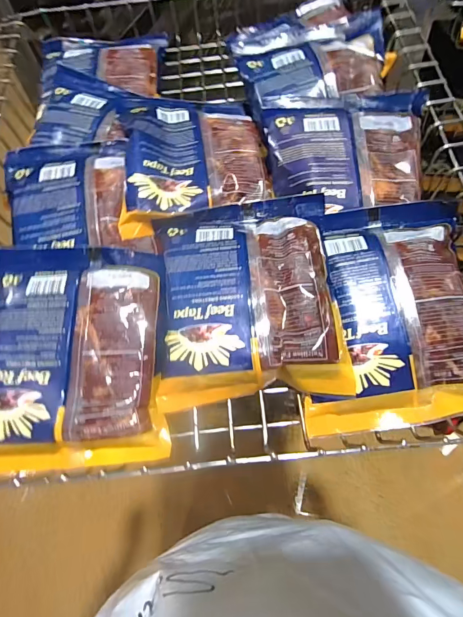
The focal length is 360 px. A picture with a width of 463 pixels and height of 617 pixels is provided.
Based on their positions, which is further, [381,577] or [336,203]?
[336,203]

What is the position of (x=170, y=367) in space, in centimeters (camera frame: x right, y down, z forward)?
(-4.4, 4.2, 26.2)

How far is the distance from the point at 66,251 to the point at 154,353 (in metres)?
0.115

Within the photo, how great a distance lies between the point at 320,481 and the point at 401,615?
49.86 inches

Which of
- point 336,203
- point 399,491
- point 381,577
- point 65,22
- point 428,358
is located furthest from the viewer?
point 399,491

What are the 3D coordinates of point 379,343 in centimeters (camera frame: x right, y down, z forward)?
(10.3, 2.4, 25.1)

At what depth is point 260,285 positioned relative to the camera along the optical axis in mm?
271

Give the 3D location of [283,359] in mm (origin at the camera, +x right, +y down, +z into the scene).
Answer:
(35, 34, 248)

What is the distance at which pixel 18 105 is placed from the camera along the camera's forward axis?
1.239ft

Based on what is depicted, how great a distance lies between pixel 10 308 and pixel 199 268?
0.148 metres

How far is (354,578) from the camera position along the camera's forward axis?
0.205 m

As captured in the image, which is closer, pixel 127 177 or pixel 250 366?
pixel 250 366

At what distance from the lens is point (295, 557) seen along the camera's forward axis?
0.225 m

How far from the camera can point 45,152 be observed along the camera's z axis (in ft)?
1.090

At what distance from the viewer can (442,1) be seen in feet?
1.293

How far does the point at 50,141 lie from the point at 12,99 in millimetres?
88

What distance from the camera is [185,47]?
1.469 feet

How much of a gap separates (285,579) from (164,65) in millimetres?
511

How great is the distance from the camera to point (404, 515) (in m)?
1.225

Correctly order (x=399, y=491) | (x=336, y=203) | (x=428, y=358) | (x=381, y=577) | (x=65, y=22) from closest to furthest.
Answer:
(x=381, y=577) < (x=428, y=358) < (x=336, y=203) < (x=65, y=22) < (x=399, y=491)

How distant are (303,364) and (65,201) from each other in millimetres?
235

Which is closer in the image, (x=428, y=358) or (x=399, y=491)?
(x=428, y=358)

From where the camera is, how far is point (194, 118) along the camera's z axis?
13.84 inches
